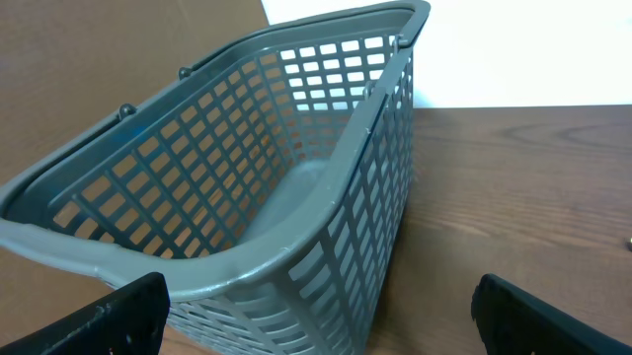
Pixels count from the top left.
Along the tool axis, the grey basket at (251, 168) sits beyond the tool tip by 39.0 cm.
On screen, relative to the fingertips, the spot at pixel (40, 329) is lower.
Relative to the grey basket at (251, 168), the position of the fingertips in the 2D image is lower.
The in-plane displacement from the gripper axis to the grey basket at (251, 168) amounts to 10.5 cm left and 13.7 cm down.
